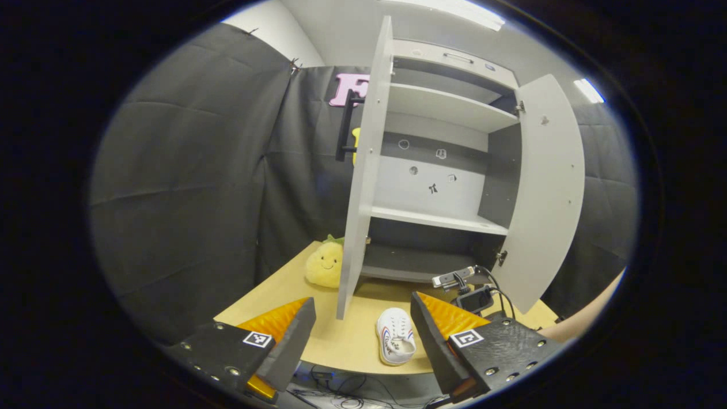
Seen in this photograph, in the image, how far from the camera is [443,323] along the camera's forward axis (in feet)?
0.285

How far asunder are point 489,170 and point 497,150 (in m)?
0.113

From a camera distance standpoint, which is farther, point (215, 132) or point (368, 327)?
point (215, 132)

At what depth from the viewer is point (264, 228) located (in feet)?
3.454

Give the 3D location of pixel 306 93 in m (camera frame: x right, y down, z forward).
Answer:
(-0.346, -0.774, 0.897)

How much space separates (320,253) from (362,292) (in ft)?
0.704

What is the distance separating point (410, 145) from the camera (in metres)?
0.733

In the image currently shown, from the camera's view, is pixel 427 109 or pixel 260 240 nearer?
pixel 427 109

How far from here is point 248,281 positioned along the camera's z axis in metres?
0.906

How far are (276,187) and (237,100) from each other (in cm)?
66.1

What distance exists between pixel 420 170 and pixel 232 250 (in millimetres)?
1077

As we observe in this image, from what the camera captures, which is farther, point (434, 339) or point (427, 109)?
point (427, 109)

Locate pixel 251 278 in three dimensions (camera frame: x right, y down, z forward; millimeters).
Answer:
(-719, 537, 932)

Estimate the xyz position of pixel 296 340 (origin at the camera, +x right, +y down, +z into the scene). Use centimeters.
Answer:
(-4.3, 9.8, 8.0)

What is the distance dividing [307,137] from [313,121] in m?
0.119

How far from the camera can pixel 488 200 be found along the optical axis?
646 millimetres

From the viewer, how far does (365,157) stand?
240 millimetres

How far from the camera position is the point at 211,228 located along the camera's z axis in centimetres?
69.0

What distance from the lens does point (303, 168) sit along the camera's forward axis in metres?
0.963

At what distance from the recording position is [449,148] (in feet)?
2.331

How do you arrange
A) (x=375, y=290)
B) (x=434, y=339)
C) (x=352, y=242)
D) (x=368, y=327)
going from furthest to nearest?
1. (x=375, y=290)
2. (x=368, y=327)
3. (x=352, y=242)
4. (x=434, y=339)

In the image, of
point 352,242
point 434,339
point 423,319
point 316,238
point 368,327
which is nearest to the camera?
point 434,339

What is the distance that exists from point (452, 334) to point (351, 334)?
0.426 metres
